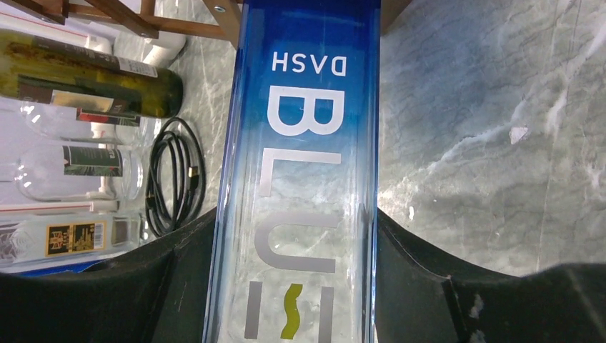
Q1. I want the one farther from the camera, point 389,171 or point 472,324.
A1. As for point 389,171 and point 472,324, the farther away is point 389,171.

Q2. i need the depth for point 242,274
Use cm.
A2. Along the camera's viewing axis, point 242,274 is 11.0 cm out.

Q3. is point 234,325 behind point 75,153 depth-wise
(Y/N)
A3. N

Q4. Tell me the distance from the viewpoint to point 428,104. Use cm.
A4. The z-distance from the camera to point 428,104 is 19.5 cm.

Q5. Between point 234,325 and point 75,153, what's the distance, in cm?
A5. Measured point to point, point 234,325 and point 75,153 are 52.0 cm apart.

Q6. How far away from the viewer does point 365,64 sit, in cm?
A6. Point 365,64 is at a depth of 13.3 cm.

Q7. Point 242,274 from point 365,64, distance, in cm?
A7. The 3D distance between point 242,274 and point 365,64 comes to 9.8 cm.

